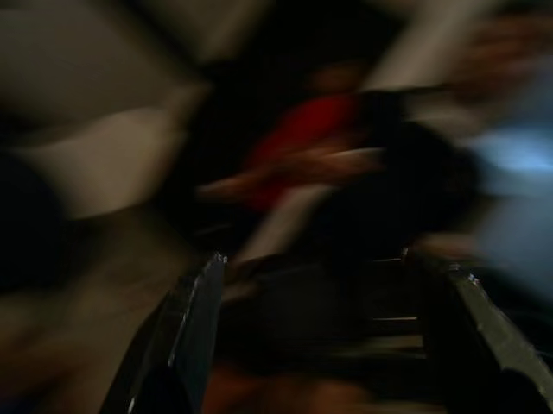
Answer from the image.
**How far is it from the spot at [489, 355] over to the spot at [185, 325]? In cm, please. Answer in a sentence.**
It comes to 6.0 cm.

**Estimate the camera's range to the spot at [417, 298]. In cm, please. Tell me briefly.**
9.8 cm, roughly.

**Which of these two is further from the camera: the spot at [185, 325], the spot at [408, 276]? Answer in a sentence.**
The spot at [408, 276] is deeper.

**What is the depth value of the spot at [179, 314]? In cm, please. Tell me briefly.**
Maybe 7.6 cm.

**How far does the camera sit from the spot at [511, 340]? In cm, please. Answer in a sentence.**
It's 6.8 cm away.

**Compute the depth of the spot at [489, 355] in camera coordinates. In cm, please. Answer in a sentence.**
The depth is 6.7 cm.

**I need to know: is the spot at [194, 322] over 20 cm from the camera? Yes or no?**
no

